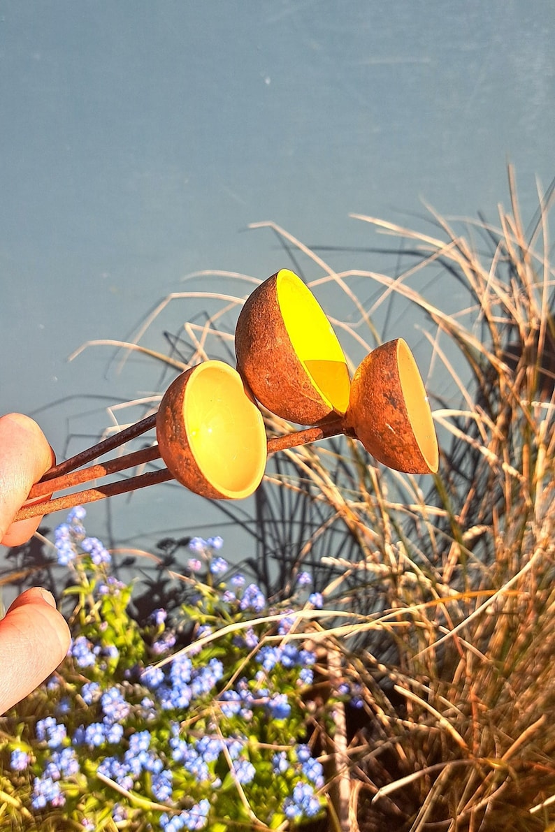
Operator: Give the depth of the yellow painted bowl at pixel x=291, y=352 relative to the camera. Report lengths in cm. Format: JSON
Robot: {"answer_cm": 26.3}
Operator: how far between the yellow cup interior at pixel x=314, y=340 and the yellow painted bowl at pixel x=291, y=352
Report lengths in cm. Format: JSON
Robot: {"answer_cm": 2.5}
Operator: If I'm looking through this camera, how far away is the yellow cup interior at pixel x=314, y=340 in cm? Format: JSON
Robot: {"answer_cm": 28.5}
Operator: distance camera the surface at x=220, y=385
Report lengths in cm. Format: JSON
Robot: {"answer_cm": 27.2}
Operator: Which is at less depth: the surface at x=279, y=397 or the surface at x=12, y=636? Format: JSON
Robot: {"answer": "surface at x=279, y=397"}
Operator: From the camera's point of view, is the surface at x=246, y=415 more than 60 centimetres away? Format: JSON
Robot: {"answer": false}
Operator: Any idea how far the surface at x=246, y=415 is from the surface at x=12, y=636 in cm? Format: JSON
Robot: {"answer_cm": 14.9}
